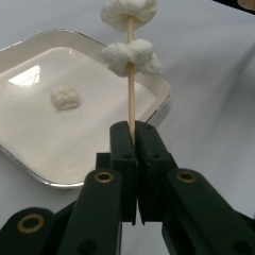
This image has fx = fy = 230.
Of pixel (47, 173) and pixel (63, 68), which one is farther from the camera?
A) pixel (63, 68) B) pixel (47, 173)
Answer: A
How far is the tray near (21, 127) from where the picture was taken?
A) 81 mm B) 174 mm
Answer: B
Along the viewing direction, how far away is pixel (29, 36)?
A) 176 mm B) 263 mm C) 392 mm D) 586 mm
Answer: B
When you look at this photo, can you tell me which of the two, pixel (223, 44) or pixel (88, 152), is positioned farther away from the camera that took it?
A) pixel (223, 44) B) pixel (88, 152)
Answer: A
